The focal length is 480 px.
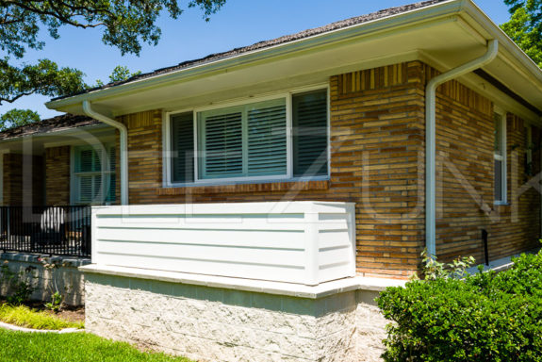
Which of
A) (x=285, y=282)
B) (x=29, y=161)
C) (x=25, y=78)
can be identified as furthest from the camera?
(x=25, y=78)

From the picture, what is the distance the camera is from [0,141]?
39.7 ft

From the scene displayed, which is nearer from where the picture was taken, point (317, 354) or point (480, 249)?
point (317, 354)

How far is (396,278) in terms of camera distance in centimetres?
564

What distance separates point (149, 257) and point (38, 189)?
29.0 ft

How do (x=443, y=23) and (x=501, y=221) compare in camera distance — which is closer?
(x=443, y=23)

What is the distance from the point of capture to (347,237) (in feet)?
19.0

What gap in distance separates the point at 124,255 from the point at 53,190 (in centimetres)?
617

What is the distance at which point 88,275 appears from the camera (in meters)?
7.45

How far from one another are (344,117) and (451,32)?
1.72 meters

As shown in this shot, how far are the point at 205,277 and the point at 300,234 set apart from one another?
5.02 ft

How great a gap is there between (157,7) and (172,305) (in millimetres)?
10019

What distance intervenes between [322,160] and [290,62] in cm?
141

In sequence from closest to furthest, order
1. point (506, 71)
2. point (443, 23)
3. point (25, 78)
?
point (443, 23) < point (506, 71) < point (25, 78)

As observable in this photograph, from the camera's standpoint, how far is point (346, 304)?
18.1 feet

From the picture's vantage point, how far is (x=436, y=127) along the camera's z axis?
600 cm

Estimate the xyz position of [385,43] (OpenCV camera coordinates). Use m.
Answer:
(1.28, -1.54, 5.19)

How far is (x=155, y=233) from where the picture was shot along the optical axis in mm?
6690

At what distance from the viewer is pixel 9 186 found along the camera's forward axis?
13.6m

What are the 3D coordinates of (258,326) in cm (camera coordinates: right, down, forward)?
(-14, 163, 549)

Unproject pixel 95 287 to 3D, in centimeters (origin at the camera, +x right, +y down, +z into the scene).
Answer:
(-264, 159, 735)

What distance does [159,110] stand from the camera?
324 inches
